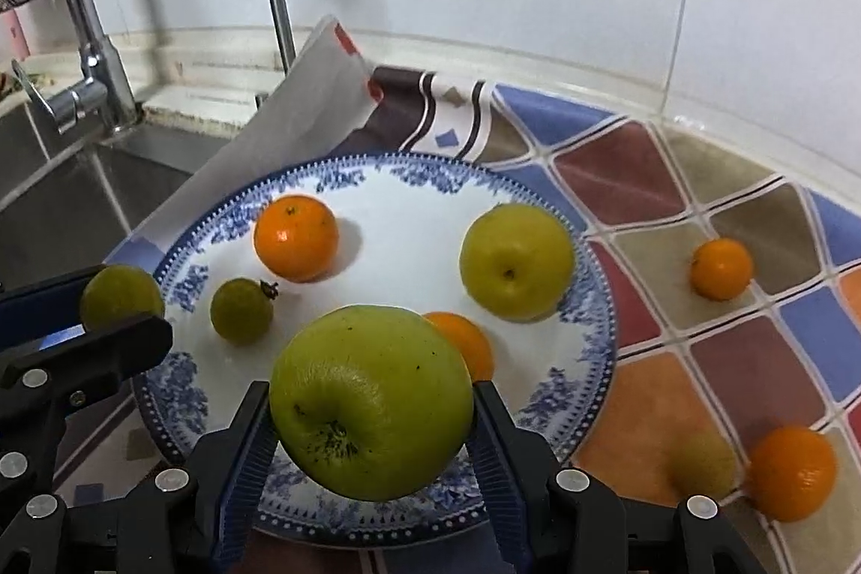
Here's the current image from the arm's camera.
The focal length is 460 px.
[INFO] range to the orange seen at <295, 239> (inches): 8.1
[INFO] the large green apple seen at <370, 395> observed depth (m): 0.095
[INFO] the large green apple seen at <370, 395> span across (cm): 4.7
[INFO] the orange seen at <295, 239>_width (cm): 4.0
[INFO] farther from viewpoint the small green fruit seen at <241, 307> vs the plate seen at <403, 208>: plate
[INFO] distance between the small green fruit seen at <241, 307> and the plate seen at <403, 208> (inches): 4.3
